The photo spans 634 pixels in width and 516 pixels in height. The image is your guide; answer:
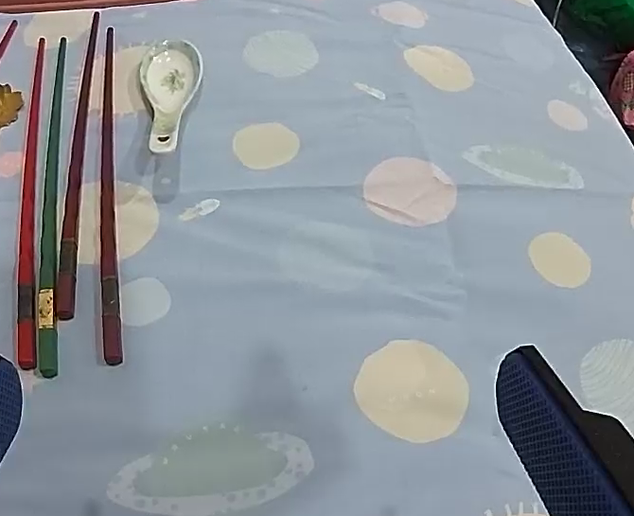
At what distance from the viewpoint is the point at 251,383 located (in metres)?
0.228

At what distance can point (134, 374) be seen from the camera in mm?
224

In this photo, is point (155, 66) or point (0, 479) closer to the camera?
point (0, 479)

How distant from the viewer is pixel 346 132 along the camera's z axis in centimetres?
31.4

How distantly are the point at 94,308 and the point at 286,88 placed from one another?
0.171 metres

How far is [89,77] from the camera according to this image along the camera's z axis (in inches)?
12.68

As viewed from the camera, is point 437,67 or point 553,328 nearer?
point 553,328

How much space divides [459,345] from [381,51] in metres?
0.207

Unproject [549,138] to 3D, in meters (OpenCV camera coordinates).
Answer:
(0.144, -0.070, 0.335)

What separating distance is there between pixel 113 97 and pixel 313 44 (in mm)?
132

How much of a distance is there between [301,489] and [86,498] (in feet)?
0.259

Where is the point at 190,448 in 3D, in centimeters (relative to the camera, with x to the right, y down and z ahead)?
(-4.6, 7.2, 21.0)

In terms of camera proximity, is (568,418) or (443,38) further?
(443,38)

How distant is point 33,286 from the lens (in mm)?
238

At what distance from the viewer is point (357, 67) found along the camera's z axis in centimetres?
34.9

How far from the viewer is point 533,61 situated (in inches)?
15.20

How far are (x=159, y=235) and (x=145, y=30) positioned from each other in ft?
0.560

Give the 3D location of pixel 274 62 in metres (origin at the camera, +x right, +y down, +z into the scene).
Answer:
(-0.025, -0.120, 0.345)

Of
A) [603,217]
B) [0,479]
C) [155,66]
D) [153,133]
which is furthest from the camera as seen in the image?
[155,66]

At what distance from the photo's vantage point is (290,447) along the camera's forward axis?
0.215 m

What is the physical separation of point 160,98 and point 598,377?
271 millimetres

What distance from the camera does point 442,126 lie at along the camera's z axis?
12.84 inches

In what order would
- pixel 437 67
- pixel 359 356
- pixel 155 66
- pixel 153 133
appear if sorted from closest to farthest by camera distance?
pixel 359 356
pixel 153 133
pixel 155 66
pixel 437 67
